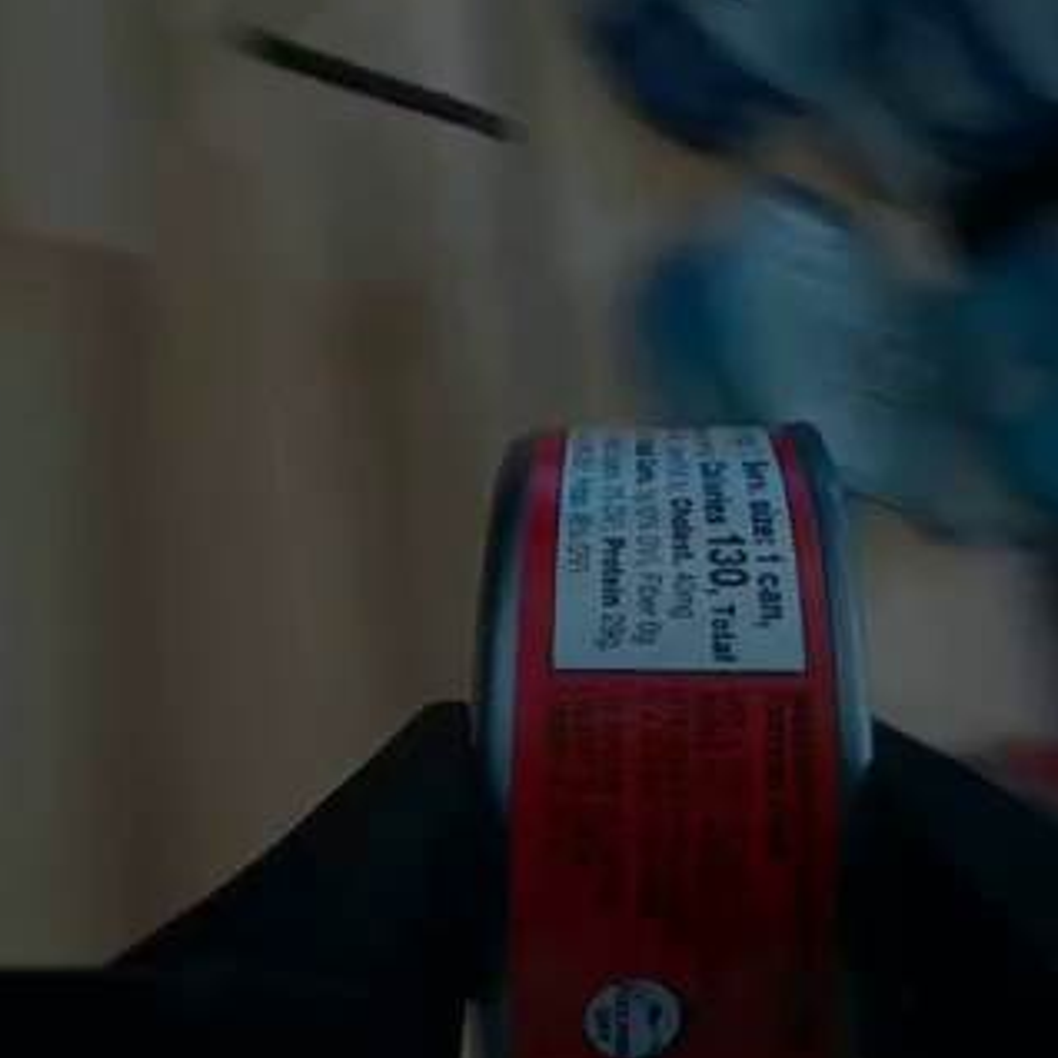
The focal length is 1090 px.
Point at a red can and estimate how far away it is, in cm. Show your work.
Pixel: (677, 776)
Opposite edges: (504, 795), (840, 792)
Apparent size = sqrt((840 - 504)^2 + (795 - 792)^2) = 336 px
Real size ≈ 2.7 cm
Depth = focal length * real size / apparent size = 1090 * 2.7 / 336 = 8.8 cm
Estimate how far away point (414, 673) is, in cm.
37.9
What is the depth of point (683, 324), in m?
0.261
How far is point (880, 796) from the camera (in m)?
0.085
